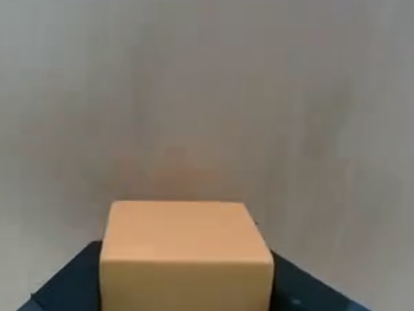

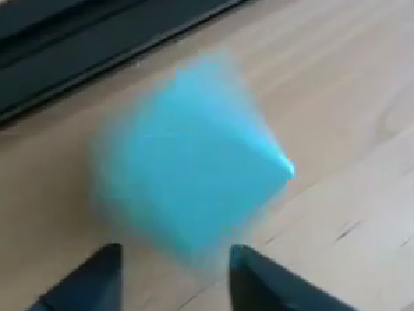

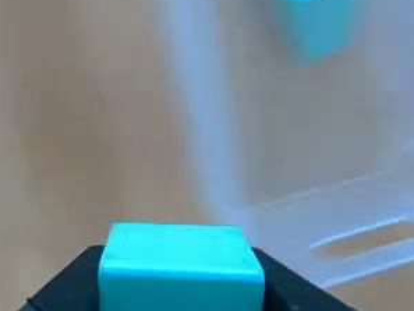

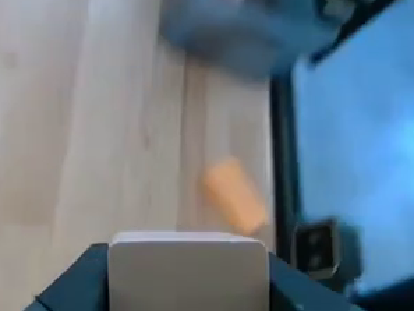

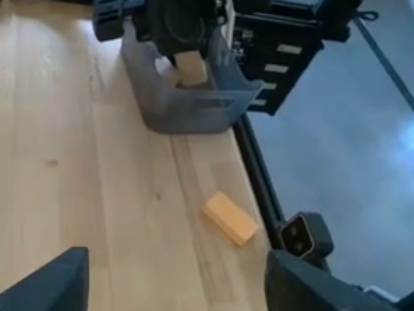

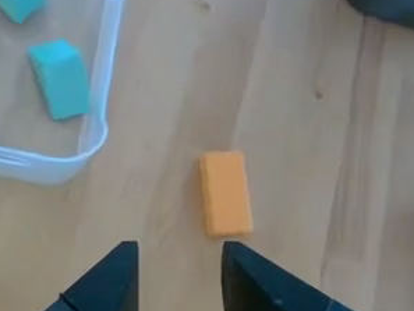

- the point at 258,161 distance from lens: 37.1 cm.
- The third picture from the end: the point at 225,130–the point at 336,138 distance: 143.3 cm.
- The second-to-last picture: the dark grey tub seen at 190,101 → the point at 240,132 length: 12.0 cm.
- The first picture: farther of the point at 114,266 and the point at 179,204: The point at 179,204.
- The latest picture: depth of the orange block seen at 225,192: 33.6 cm.
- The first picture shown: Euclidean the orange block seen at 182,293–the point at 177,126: 4.9 cm.
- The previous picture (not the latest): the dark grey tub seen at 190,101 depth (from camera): 54.6 cm.
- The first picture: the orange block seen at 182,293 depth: 8.2 cm.
